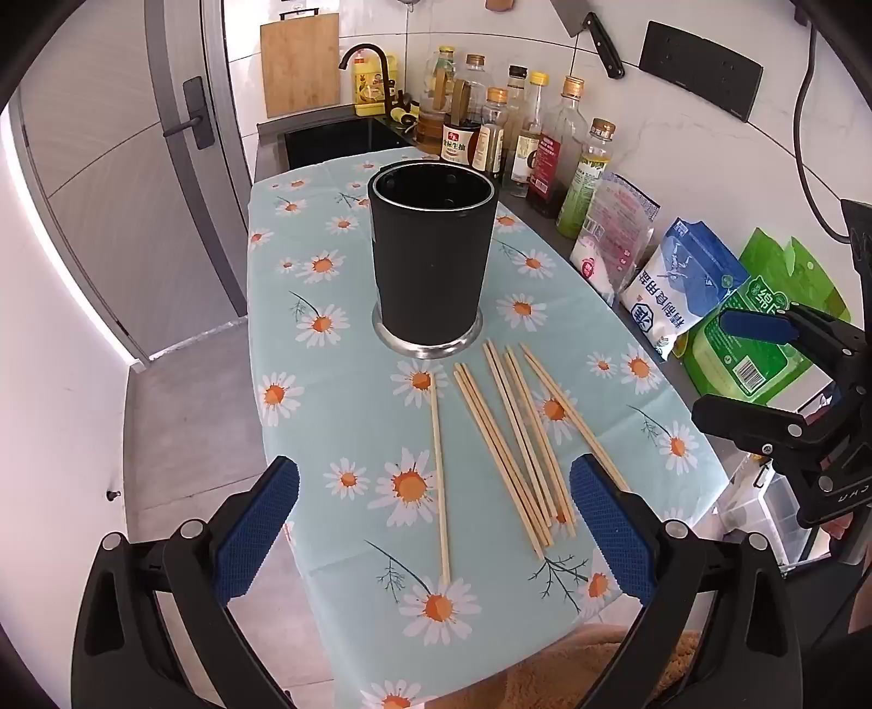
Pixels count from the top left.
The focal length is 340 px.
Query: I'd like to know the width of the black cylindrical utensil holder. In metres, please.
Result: 0.096 m
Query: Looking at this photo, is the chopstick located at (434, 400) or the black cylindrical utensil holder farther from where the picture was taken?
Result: the chopstick
